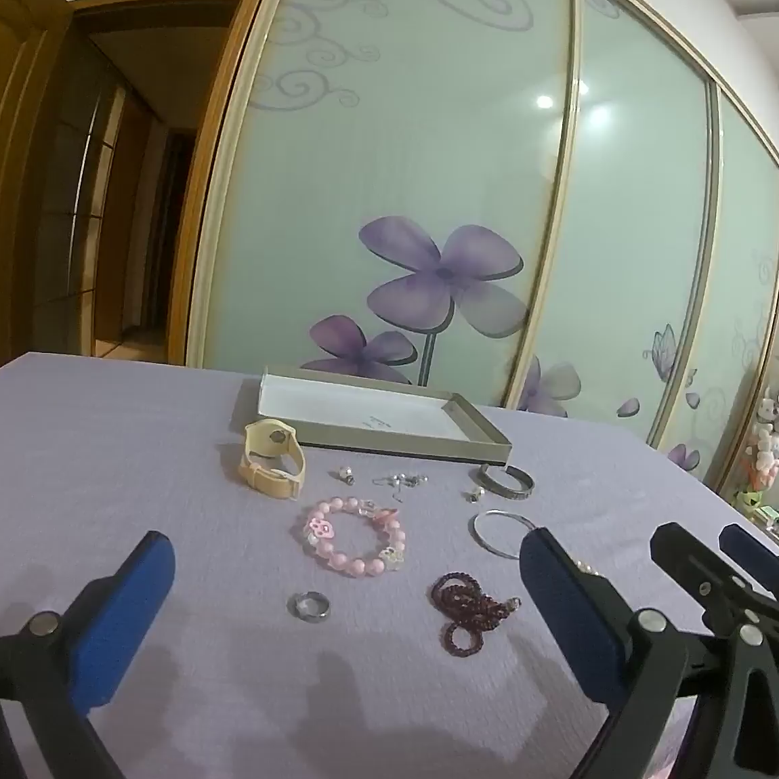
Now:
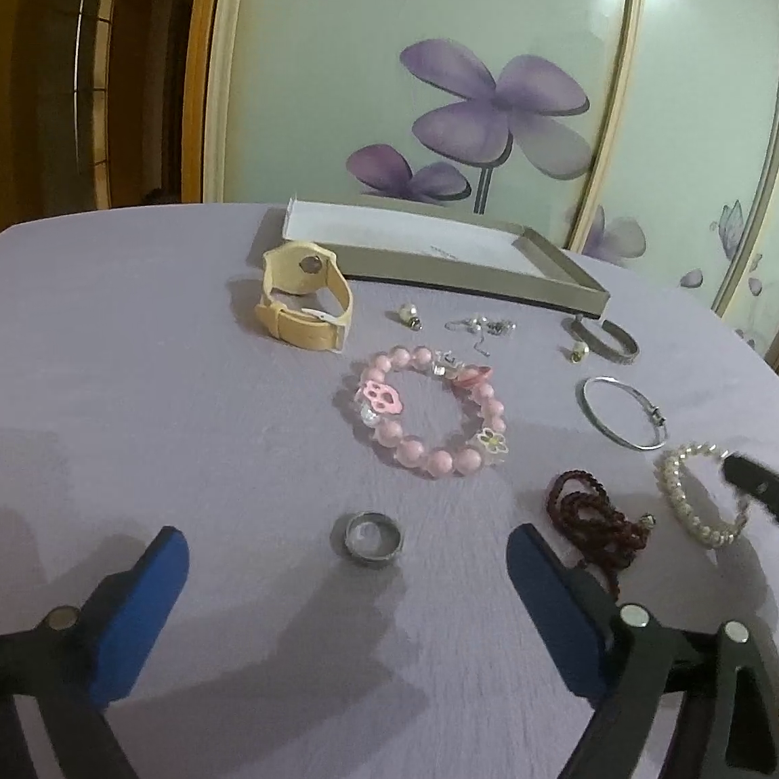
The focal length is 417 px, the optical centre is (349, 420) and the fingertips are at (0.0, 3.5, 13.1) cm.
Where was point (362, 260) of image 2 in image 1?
[315, 432]
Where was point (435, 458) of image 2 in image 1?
[353, 565]
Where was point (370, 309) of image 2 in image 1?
[318, 469]
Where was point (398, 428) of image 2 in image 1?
[330, 546]
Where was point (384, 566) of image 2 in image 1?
[318, 622]
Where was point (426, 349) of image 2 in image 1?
[354, 498]
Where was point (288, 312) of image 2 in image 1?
[261, 471]
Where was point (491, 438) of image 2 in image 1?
[392, 553]
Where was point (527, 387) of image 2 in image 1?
[429, 521]
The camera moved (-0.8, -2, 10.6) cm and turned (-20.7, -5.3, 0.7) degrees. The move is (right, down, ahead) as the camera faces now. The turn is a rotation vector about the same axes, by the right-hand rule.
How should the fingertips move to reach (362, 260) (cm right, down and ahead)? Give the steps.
In image 1: (315, 432)
Lens distortion: too large to triangulate
Depth ≈ 29.0 cm
Right of the camera ≈ 1.0 cm
Down from the camera ≈ -11.7 cm
Offset = (right, down, depth) − fingertips = (1.0, -11.7, 29.0) − (0.0, 3.5, 13.1) = (1.0, -15.2, 15.9) cm
Is that point where the fingertips would close? no
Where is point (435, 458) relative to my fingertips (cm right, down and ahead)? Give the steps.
In image 1: (353, 565)
Lens distortion: too large to triangulate
Depth ≈ 17.0 cm
Right of the camera = (x − centre x) × depth / focal length = (435 − 349) × 17.0 / 417 = 3.5 cm
Down from the camera = (y − centre y) × depth / focal length = (458 − 420) × 17.0 / 417 = 1.5 cm
Offset = (right, down, depth) − fingertips = (3.5, 1.5, 17.0) − (0.0, 3.5, 13.1) = (3.5, -2.0, 3.9) cm
Is that point where the fingertips would close? no
